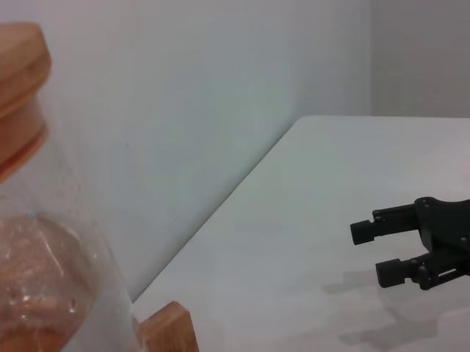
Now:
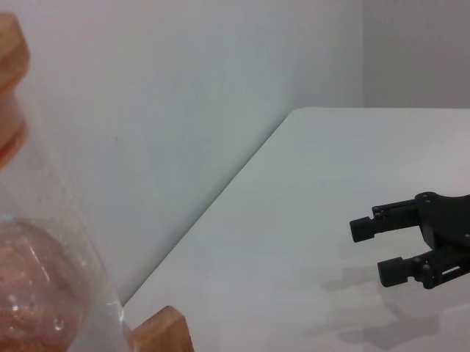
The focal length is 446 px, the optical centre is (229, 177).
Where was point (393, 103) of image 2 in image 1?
[400, 112]
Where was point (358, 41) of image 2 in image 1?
[365, 50]
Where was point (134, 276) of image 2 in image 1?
[141, 277]
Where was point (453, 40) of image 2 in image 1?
[459, 50]
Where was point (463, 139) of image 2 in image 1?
[466, 148]
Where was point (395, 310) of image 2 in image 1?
[394, 313]
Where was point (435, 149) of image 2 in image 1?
[438, 158]
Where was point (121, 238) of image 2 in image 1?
[129, 240]
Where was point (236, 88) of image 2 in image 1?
[243, 96]
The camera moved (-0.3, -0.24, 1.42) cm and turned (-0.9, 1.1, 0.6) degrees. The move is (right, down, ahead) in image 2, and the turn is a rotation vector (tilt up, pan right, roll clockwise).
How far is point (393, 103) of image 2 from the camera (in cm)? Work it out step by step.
Match in image 1: (400, 112)
Lens distortion: small
With the camera's turn undone = (400, 112) rotated by (0.9, -1.1, -0.6) degrees = (390, 104)
Parallax in x = 390 − 393 = -3 px, too small to triangulate
Depth ≈ 107.7 cm
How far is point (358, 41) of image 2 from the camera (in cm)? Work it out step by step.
Match in image 1: (365, 50)
Lens distortion: small
With the camera's turn undone = (365, 50) rotated by (0.9, -1.1, -0.6) degrees = (355, 42)
Parallax in x = 355 − 358 = -3 px, too small to triangulate
Depth ≈ 101.3 cm
